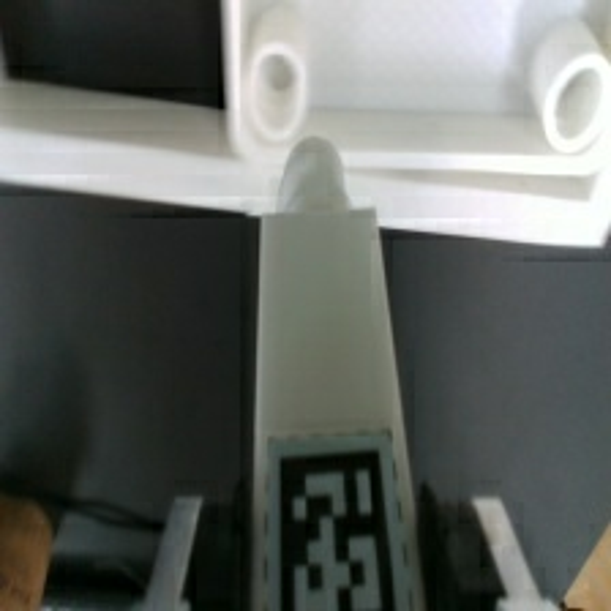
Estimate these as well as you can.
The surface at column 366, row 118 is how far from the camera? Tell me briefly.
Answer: The surface at column 366, row 118 lies at roughly 260 mm from the camera.
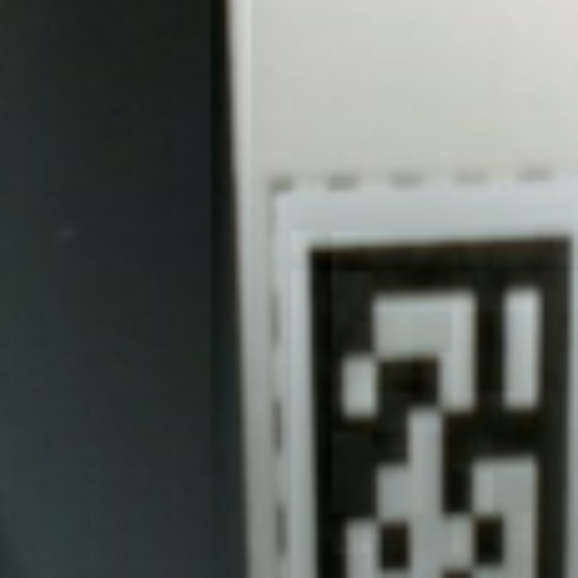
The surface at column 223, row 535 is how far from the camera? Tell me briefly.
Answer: The surface at column 223, row 535 lies at roughly 120 mm from the camera.
